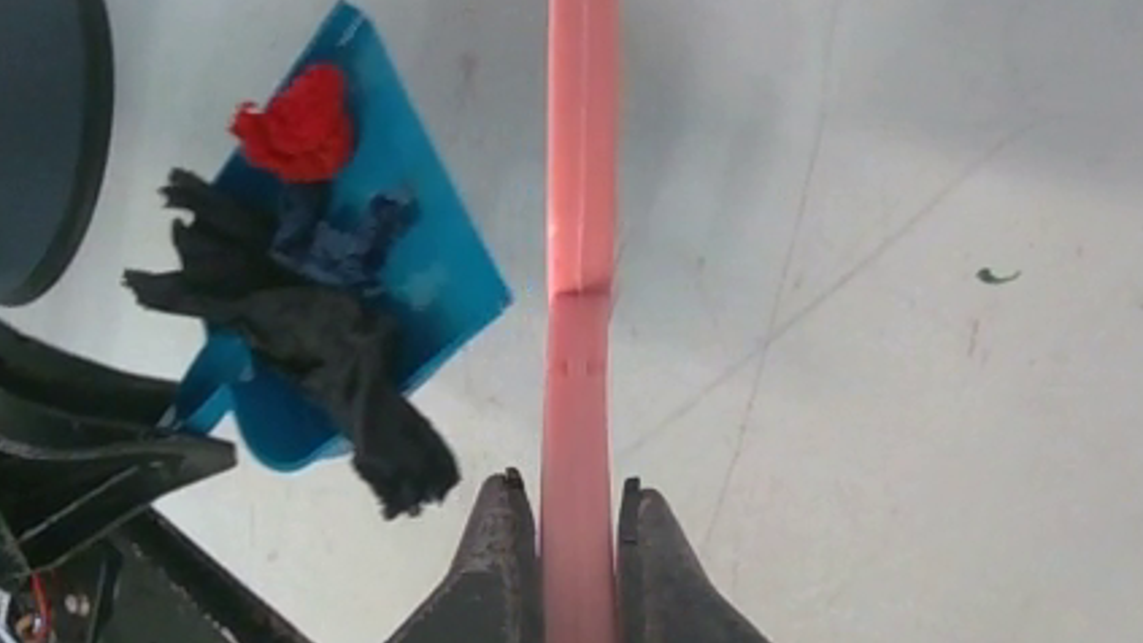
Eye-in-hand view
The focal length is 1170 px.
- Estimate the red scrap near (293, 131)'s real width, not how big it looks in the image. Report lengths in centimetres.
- It's about 3.5 centimetres across.
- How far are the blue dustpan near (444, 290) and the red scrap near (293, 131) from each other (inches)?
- Around 3.0 inches.
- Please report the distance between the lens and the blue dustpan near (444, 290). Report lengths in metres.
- Depth: 0.342 metres.
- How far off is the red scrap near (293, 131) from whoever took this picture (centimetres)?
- That's 36.5 centimetres.
